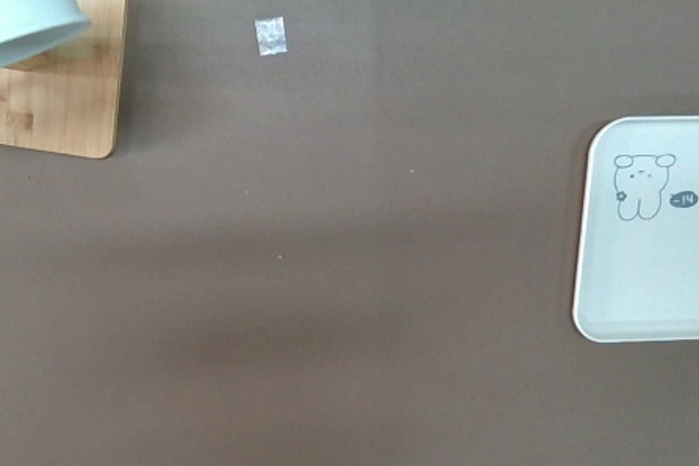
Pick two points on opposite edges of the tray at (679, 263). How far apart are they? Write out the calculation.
Real span: about 21.8 cm
Opposite edges: (677, 118), (677, 338)
Span in the image = 338 - 118 = 220 px
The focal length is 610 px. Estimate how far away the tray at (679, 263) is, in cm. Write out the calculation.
Depth = focal length * real span / span in the image = 610 * 21.8 / 220 = 60.4 cm
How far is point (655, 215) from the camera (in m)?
0.578
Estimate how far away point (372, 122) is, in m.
0.549
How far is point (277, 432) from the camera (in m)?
0.623
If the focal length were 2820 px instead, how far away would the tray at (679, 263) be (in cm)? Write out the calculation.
Depth = focal length * real span / span in the image = 2820 * 21.8 / 220 = 279.4 cm
